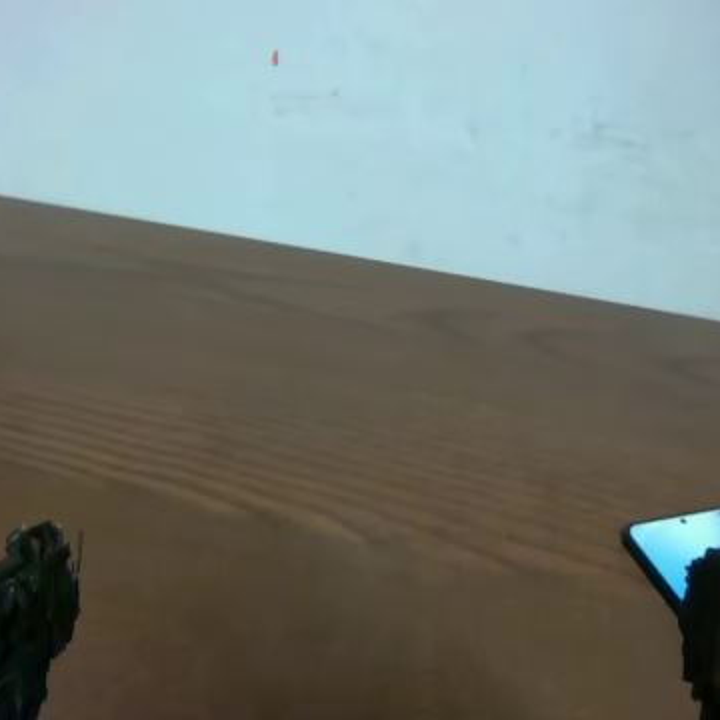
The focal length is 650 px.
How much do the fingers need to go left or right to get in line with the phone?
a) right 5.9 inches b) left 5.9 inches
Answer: a)
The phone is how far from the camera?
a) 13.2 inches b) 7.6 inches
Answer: a)
